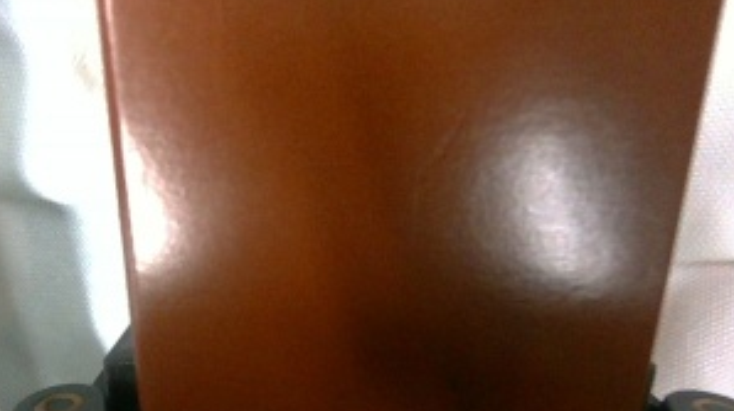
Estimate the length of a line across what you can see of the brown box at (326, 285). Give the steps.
Physical span ≈ 5.8 cm
Opposite edges: (129, 285), (663, 285)
Apparent span = 663 − 129 = 534 px
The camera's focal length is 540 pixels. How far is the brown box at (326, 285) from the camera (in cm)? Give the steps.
Depth = focal length × physical span / apparent span = 540 × 5.8 / 534 = 5.9 cm
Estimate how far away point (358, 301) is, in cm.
5.9
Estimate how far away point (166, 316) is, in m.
0.061
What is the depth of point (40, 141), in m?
0.104
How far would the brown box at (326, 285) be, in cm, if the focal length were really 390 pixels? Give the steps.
Depth = focal length × physical span / apparent span = 390 × 5.8 / 534 = 4.2 cm
